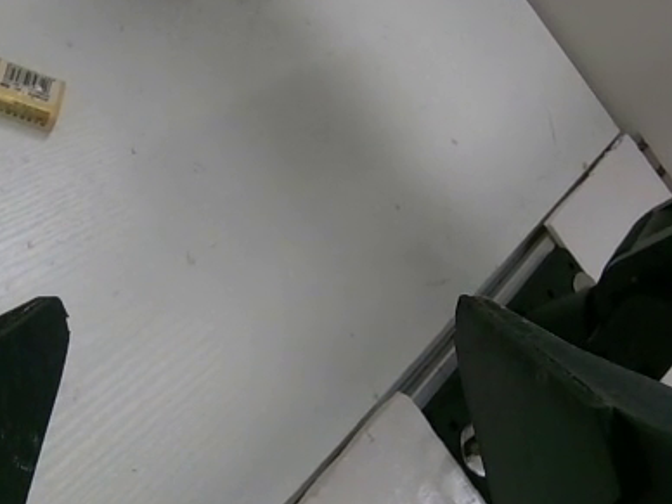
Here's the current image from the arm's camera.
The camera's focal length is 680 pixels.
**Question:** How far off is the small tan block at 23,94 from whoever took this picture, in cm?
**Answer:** 28.6 cm

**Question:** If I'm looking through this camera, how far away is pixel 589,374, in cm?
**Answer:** 9.9 cm

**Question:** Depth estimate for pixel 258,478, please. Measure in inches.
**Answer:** 11.9 in

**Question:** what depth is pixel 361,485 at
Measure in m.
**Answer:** 0.329 m

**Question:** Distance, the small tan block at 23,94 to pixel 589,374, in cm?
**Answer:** 27.0 cm

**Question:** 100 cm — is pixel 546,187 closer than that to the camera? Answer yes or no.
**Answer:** yes

